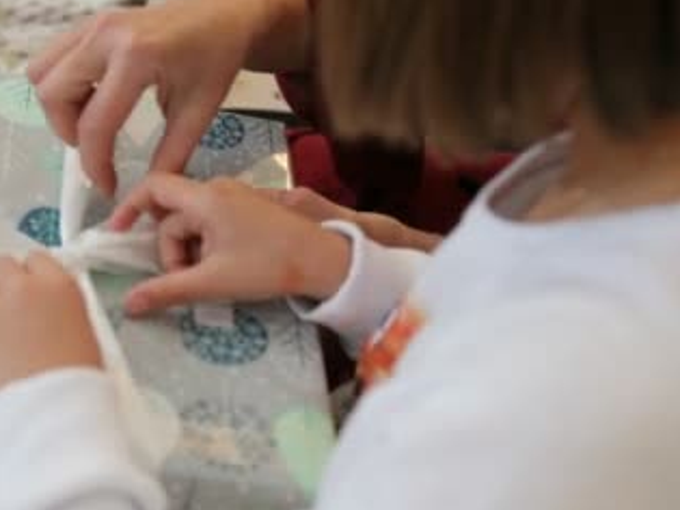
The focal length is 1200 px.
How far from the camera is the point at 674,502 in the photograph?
0.33 m

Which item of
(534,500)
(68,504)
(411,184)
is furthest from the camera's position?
(411,184)

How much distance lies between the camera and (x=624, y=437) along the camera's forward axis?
1.05ft

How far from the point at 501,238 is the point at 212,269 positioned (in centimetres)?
14

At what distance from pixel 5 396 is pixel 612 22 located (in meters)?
0.23

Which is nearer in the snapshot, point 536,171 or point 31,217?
point 536,171

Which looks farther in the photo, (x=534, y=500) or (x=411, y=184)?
(x=411, y=184)

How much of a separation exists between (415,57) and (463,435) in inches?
4.4

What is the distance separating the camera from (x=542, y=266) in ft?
1.17

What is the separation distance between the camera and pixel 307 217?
551 millimetres

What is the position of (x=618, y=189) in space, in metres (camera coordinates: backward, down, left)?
(-0.38, -0.02, -0.09)

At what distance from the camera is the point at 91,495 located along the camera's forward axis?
392mm

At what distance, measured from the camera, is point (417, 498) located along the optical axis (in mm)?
323

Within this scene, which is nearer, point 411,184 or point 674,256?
point 674,256

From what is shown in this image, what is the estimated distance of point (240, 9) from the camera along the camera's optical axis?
599mm

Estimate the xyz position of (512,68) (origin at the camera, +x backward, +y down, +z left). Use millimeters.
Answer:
(-345, -53, -49)

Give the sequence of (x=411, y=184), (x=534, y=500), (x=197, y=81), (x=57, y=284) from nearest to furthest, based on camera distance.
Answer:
(x=534, y=500) < (x=57, y=284) < (x=197, y=81) < (x=411, y=184)

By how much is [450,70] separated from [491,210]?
87mm

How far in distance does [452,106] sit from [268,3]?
0.28 meters

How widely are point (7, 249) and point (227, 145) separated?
0.50 ft

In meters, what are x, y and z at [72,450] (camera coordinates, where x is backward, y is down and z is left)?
(-0.39, 0.07, 0.09)

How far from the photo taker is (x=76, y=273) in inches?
19.3

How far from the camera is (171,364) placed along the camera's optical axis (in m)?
0.48
